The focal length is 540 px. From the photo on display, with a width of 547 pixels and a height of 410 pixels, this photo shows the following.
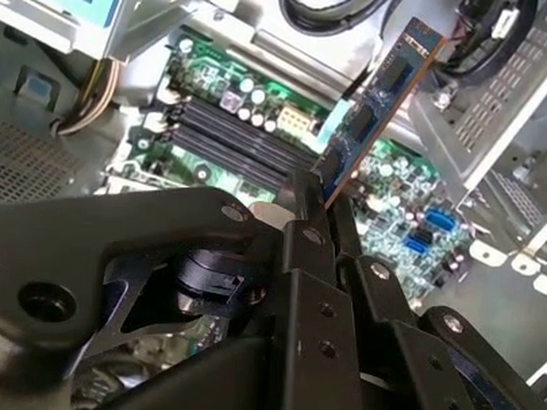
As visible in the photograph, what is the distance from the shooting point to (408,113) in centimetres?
34.9

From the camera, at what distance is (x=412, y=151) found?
360 millimetres

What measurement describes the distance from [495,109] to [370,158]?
128 mm

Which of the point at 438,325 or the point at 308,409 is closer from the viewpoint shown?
the point at 308,409

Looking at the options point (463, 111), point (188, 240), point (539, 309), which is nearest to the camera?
point (188, 240)

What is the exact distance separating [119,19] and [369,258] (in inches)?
4.97

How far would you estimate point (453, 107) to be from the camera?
0.907 feet

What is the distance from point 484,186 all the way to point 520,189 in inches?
2.29

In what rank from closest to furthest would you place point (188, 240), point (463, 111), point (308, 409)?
point (308, 409) < point (188, 240) < point (463, 111)

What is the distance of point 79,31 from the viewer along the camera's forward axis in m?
0.188

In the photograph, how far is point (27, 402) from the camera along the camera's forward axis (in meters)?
0.067

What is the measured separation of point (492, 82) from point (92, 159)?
0.238 m

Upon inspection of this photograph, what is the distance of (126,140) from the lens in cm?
37.2

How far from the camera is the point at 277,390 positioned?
0.236 ft

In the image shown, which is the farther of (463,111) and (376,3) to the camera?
(376,3)

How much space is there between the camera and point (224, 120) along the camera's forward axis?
0.346 metres

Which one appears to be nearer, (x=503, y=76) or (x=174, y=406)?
(x=174, y=406)

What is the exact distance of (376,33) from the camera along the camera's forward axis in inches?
13.05

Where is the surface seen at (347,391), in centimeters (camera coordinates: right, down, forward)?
(1.1, 2.7, 7.5)

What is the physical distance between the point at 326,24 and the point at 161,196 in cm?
25.4

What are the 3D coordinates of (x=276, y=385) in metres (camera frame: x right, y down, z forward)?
(0.000, 0.025, 0.073)

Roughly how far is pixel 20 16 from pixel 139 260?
5.11 inches

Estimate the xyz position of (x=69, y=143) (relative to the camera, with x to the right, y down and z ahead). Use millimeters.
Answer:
(-129, -39, 345)
